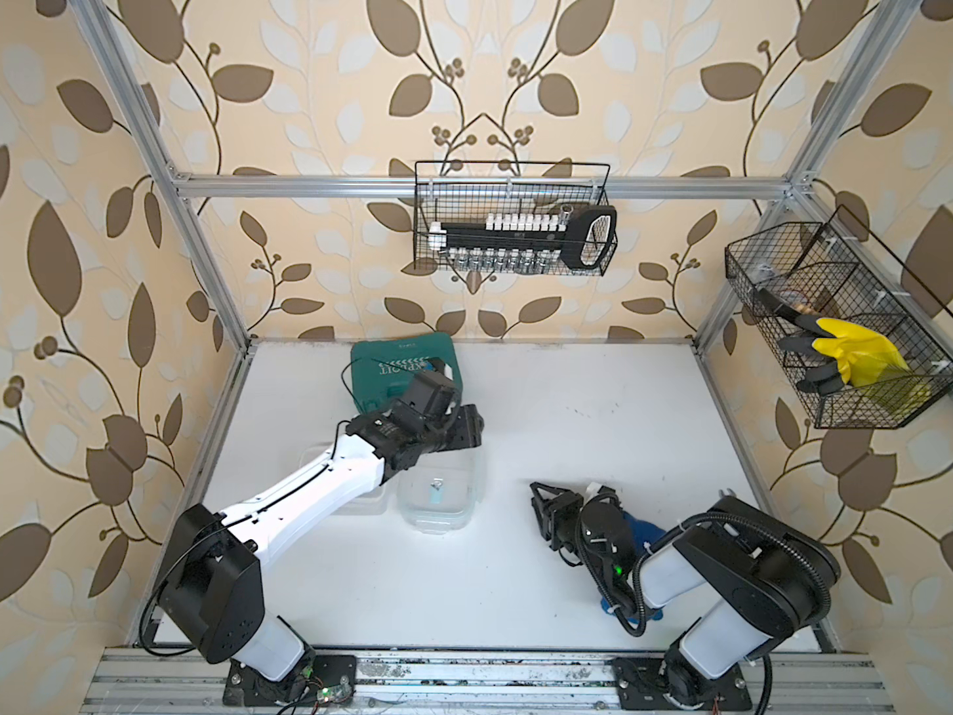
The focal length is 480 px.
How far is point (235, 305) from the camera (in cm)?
119.1
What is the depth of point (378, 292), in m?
1.15
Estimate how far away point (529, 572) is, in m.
0.87
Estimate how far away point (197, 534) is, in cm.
43.7
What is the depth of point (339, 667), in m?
0.76
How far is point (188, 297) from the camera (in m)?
1.04
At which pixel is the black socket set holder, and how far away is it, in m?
(507, 244), 0.866 m
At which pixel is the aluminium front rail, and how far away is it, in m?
(143, 684), 0.764 m
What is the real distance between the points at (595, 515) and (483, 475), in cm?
27.1
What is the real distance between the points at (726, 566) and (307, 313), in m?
1.02
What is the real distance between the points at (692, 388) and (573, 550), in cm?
57.9
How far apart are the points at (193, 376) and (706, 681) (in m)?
1.07
